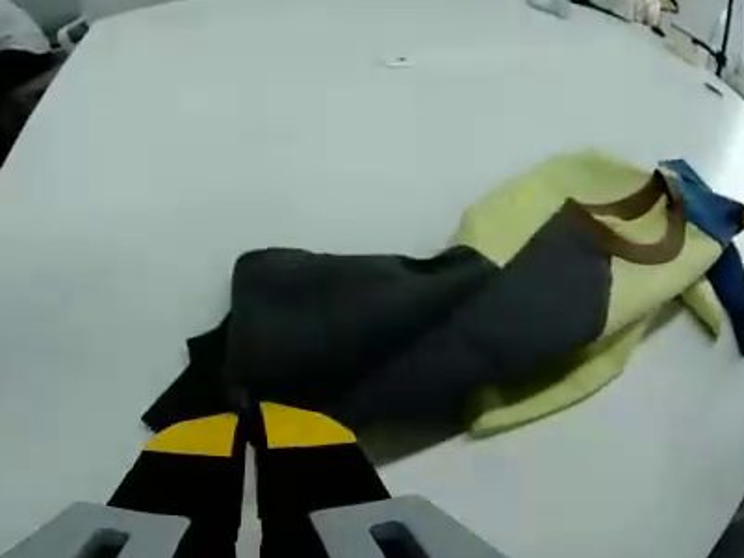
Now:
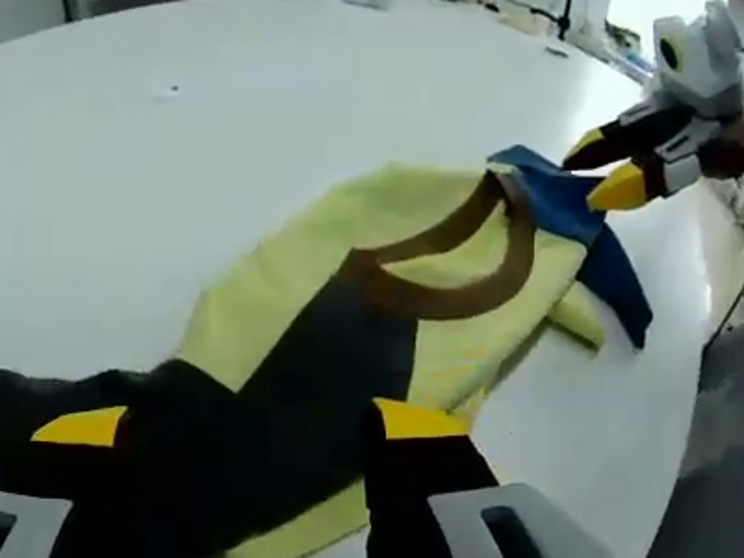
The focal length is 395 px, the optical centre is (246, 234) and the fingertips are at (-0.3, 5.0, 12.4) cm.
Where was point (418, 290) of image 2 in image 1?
[613, 235]
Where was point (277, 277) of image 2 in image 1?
[519, 204]
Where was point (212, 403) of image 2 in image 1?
[483, 280]
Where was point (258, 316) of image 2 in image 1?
[510, 226]
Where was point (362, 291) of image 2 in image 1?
[578, 225]
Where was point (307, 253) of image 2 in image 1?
[538, 194]
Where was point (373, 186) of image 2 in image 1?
[580, 161]
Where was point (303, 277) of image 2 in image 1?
[536, 209]
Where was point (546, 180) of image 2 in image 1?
[698, 191]
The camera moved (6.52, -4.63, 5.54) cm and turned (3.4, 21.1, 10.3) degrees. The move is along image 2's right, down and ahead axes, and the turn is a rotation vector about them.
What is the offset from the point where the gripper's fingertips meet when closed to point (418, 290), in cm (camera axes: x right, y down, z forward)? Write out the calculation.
Same point in image 1: (613, 235)
Lens distortion: too large to triangulate
Depth by eye ≈ 18.3 cm
Right of the camera ≈ 8.6 cm
Down from the camera ≈ 2.8 cm
From the fingertips = (right, down, depth) - fingertips = (8.6, 2.8, 18.3) - (-0.3, 5.0, 12.4) = (8.9, -2.2, 5.9) cm
Would closing now pinch that exact spot? no
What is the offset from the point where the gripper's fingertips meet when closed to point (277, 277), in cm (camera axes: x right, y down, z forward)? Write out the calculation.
Same point in image 1: (519, 204)
Lens distortion: too large to triangulate
Depth by eye ≈ 19.3 cm
Right of the camera = (x - centre x) · depth / focal length = (277 - 246) · 19.3 / 395 = 1.5 cm
Down from the camera = (y - centre y) · depth / focal length = (277 - 234) · 19.3 / 395 = 2.1 cm
From the fingertips = (right, down, depth) - fingertips = (1.5, 2.1, 19.3) - (-0.3, 5.0, 12.4) = (1.8, -2.9, 6.9) cm
Would closing now pinch that exact spot? no
